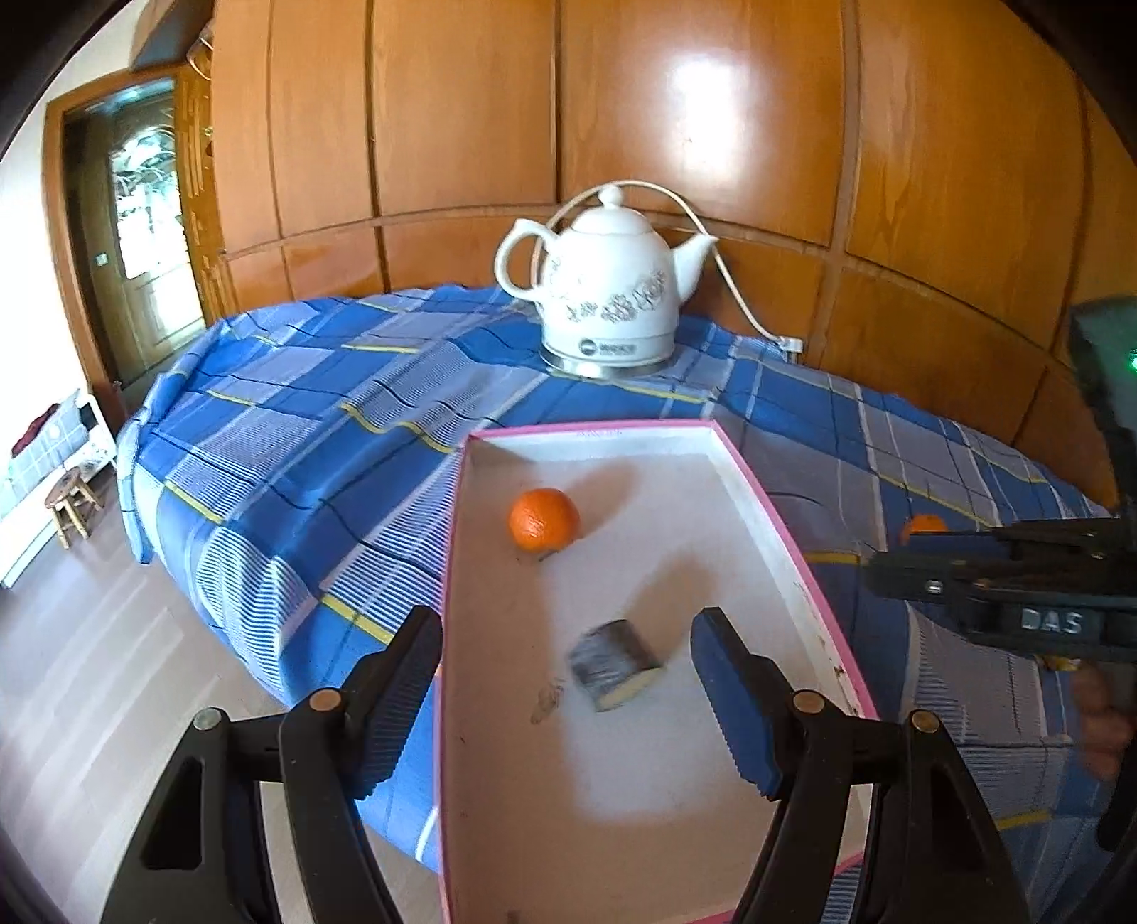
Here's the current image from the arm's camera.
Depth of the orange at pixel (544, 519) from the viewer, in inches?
9.2 in
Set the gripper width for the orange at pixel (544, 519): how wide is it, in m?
0.040 m
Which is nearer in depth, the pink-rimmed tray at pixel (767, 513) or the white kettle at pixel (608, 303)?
the pink-rimmed tray
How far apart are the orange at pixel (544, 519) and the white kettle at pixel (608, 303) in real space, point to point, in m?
0.254 m
